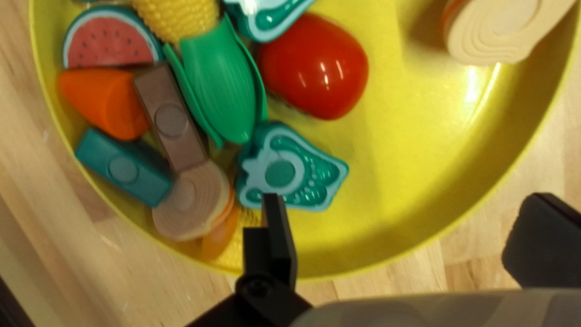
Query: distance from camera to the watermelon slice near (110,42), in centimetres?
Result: about 19.3 centimetres
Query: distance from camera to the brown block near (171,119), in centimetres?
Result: about 20.3 centimetres
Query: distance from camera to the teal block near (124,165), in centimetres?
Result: about 21.7 centimetres
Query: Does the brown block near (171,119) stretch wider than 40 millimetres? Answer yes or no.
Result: no
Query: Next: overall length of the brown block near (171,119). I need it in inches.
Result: about 2.0 inches
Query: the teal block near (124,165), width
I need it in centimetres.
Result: about 2.7 centimetres
